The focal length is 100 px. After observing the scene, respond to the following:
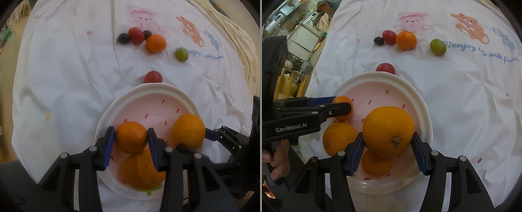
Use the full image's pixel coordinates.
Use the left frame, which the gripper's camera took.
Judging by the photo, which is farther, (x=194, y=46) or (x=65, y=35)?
(x=194, y=46)

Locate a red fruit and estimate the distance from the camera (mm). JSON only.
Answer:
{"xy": [136, 35], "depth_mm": 161}

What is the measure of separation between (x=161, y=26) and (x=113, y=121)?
26.7cm

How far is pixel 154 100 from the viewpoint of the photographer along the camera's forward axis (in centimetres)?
16.0

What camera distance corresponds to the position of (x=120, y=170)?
129 mm

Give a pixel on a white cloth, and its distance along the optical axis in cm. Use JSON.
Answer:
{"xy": [68, 68], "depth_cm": 12.8}

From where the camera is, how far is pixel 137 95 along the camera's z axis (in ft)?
0.468

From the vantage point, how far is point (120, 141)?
11.2 cm

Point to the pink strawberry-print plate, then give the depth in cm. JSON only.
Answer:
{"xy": [146, 92], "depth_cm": 14.7}

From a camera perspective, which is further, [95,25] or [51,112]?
[95,25]

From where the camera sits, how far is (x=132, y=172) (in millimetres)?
103

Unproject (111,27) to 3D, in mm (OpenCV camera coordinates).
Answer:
(-40, -162, 163)

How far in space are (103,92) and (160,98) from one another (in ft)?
0.297

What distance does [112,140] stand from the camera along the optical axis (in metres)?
0.103

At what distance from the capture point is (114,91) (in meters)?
0.150

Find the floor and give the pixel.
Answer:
[6,68]

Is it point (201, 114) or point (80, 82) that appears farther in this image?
point (201, 114)

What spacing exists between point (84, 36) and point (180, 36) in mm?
249

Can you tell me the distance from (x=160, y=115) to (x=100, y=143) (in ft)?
0.377

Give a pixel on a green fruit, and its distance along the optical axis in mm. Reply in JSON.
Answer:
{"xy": [181, 54], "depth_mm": 183}

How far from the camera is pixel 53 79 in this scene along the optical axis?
0.376 ft

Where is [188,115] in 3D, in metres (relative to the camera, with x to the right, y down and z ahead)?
(0.090, 0.017, 0.136)
